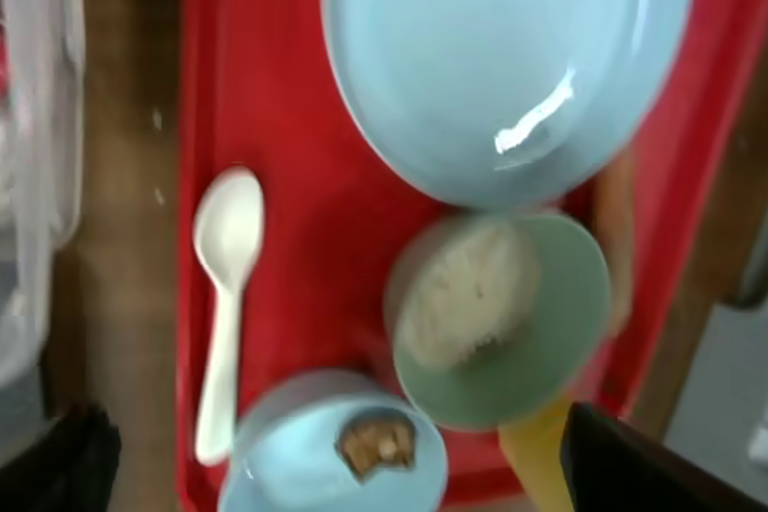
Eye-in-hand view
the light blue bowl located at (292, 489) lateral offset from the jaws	left: 2.7cm
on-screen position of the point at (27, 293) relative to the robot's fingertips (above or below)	above
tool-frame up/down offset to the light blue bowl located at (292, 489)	down: 18.8cm
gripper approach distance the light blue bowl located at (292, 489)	13.7cm
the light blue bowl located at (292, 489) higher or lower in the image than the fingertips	lower
